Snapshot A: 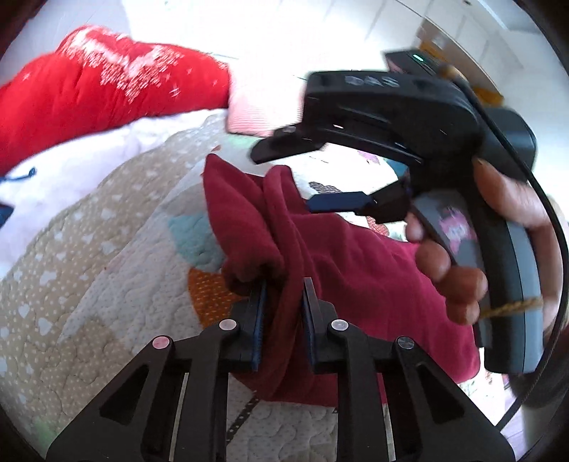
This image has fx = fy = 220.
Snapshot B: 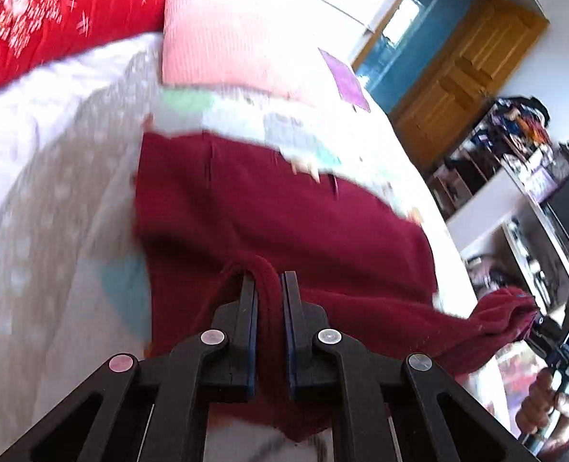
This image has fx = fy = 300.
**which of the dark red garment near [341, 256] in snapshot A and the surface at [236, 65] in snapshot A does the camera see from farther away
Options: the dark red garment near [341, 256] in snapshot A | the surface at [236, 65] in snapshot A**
the surface at [236, 65] in snapshot A

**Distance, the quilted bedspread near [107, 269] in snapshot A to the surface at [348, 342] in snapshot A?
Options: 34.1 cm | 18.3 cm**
18.3 cm

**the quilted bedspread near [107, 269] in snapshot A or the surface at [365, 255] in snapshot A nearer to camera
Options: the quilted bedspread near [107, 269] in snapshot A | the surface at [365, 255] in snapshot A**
the quilted bedspread near [107, 269] in snapshot A

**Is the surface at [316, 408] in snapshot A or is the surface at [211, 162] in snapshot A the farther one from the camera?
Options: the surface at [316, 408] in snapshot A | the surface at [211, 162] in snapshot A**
the surface at [211, 162] in snapshot A

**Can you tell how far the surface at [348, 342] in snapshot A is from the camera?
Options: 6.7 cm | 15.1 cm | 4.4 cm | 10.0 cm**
6.7 cm

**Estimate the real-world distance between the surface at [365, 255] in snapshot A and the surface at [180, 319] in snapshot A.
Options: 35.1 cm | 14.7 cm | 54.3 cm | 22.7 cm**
22.7 cm

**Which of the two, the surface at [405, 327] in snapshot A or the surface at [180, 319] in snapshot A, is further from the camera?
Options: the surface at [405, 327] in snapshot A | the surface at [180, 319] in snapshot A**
the surface at [405, 327] in snapshot A

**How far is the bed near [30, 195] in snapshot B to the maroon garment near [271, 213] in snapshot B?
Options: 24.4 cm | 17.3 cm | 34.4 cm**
24.4 cm

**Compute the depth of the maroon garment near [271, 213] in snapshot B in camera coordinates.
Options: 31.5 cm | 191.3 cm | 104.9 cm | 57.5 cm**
31.5 cm

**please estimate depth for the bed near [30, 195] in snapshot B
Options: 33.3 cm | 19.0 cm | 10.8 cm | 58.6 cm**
19.0 cm

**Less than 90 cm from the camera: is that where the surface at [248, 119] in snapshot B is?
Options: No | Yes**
Yes

